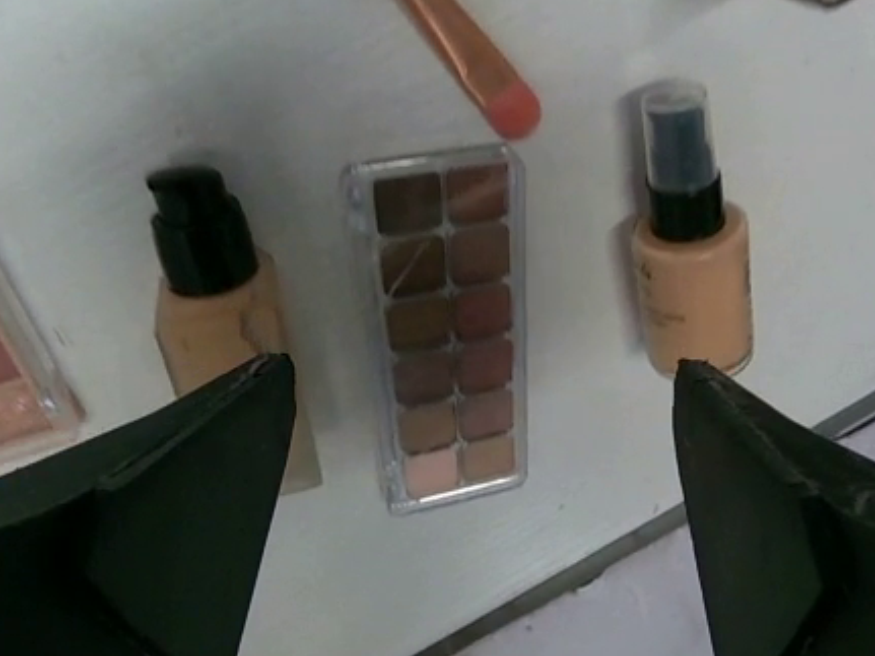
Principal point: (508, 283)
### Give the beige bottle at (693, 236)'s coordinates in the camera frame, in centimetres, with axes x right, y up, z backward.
[5.6, 1.4, -24.2]

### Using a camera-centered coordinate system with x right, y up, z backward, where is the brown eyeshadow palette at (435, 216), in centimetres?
[-2.2, 2.0, -23.6]

